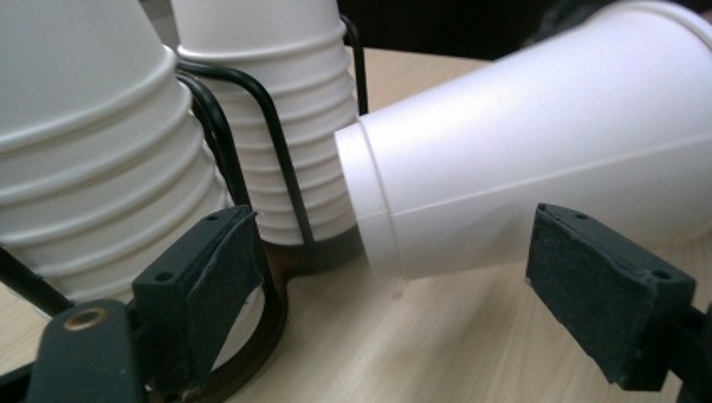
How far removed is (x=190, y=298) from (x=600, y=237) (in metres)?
0.084

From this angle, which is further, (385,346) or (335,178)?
(335,178)

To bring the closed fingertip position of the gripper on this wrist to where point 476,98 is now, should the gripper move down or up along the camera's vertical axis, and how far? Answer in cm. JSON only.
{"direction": "up", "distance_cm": 4.5}

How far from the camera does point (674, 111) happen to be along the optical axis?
117 mm

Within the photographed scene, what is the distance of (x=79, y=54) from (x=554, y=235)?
5.18 inches

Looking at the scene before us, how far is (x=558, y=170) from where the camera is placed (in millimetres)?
123

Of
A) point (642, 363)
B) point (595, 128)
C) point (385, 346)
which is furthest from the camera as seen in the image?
point (385, 346)

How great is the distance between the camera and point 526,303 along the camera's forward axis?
20.2 centimetres

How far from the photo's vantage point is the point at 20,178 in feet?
0.324

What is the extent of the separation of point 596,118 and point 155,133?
0.146 metres

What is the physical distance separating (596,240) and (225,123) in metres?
0.132

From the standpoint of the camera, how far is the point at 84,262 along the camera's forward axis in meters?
0.116

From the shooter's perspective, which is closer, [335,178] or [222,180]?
[222,180]

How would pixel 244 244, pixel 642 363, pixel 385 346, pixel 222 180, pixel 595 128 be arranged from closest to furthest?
pixel 642 363 < pixel 244 244 < pixel 595 128 < pixel 222 180 < pixel 385 346

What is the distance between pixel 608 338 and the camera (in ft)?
0.236

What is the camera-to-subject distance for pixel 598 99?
122 mm

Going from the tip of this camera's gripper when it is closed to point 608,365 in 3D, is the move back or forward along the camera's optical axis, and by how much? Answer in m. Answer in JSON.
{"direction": "back", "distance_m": 0.041}

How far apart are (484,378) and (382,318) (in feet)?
0.195

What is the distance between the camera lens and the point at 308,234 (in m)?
0.221

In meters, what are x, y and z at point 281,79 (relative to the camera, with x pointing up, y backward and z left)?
(0.058, -0.173, 0.036)

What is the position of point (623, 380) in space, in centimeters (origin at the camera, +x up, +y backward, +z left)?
(-3.4, -7.0, -5.2)

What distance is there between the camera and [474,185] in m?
0.127

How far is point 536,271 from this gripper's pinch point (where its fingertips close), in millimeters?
43

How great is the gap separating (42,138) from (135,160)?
0.024 metres

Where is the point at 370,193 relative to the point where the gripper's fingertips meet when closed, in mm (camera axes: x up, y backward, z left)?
(10, -18, 5)

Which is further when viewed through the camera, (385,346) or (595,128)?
(385,346)

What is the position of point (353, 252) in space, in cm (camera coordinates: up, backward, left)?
(-3.3, -24.0, 0.2)
